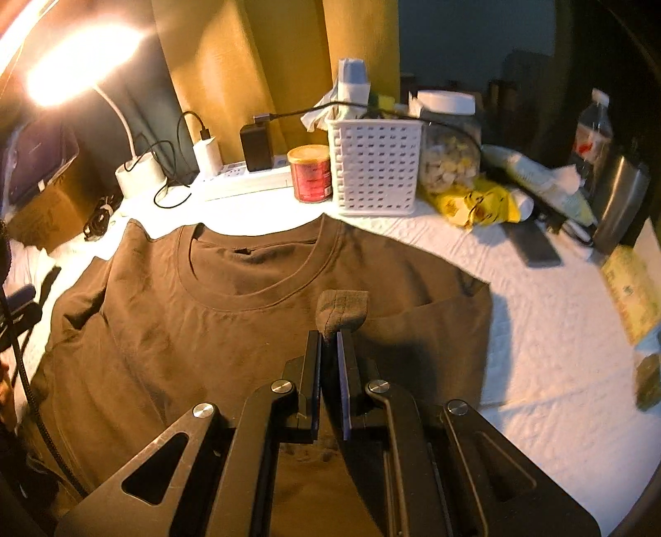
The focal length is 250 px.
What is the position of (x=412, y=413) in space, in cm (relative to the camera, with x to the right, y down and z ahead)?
(2.5, 4.2, 6.3)

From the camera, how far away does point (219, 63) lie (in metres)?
0.234

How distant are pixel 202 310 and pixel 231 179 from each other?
0.695ft

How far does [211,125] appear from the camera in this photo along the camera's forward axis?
12.48 inches

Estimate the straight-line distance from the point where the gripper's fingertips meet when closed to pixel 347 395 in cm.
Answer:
5.6

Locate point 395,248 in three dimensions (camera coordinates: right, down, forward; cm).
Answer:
(6.5, -2.0, 23.5)

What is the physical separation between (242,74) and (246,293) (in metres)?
0.284

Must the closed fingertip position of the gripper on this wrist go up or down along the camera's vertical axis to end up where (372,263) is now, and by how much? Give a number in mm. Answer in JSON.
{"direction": "up", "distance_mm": 42}

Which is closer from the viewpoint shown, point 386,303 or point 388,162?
point 386,303

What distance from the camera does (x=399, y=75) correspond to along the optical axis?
0.233 metres

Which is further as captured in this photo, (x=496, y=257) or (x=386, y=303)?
(x=496, y=257)

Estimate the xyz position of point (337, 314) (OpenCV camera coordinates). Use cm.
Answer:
(0.6, 2.4, 13.1)

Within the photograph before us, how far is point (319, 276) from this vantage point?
8.81 inches

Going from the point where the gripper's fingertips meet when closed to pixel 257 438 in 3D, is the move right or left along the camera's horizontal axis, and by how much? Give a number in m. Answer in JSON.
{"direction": "left", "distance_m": 0.018}

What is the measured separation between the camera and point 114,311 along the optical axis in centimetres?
17.1

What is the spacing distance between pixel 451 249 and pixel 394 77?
0.705 ft

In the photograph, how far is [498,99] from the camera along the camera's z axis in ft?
1.314

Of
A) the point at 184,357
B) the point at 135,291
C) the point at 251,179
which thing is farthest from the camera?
the point at 251,179

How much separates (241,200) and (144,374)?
262 millimetres

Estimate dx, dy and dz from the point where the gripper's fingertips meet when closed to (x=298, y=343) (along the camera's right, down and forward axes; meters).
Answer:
(-0.022, 0.019, 0.054)

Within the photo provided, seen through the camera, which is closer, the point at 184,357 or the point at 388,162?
the point at 184,357

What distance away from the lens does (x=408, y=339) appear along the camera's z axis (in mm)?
173

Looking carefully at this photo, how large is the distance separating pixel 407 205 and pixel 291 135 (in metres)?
0.199

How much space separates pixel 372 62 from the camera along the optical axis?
0.704 ft

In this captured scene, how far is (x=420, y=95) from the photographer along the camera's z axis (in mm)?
207

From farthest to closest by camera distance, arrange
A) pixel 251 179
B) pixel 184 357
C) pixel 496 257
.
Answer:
pixel 251 179
pixel 496 257
pixel 184 357

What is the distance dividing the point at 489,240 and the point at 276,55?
356mm
